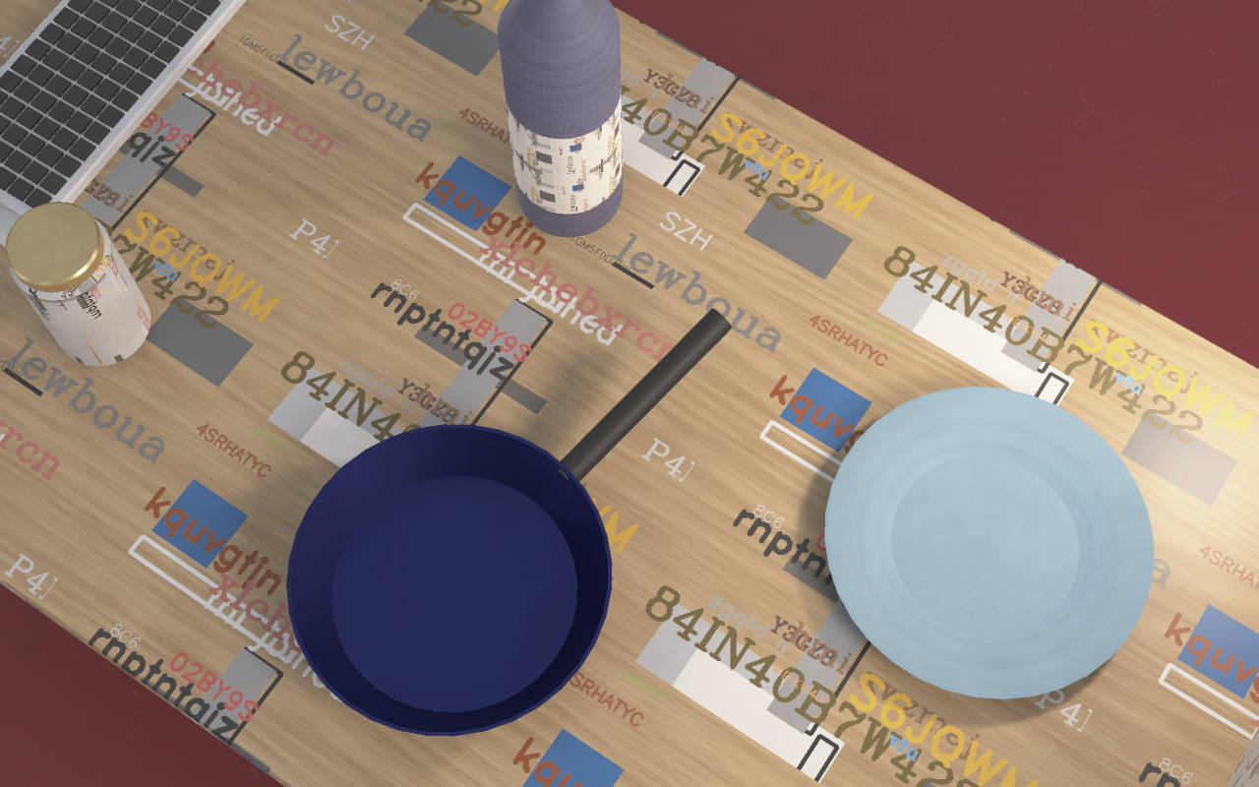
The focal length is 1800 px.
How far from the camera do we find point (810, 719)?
4.362 feet

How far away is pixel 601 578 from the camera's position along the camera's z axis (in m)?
1.33

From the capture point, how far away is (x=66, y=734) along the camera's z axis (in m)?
2.02

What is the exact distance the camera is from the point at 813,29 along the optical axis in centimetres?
238.6

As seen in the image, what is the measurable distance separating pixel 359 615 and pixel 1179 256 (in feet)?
4.28

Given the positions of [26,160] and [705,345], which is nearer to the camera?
[705,345]

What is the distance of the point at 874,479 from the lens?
1391 mm

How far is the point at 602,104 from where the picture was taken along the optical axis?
1.33 meters

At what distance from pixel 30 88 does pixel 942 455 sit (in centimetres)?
82.1

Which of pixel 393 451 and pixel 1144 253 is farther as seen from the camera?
pixel 1144 253

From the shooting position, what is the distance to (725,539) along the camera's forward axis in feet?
4.54

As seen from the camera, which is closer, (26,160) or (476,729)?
(476,729)

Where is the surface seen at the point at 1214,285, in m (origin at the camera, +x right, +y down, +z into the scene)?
(0.724, -0.133, 2.234)

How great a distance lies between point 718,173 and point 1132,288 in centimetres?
90.7

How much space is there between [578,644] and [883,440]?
0.29 meters

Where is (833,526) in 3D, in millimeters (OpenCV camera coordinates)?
(155, 101, 1369)

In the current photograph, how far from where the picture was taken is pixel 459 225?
1494mm
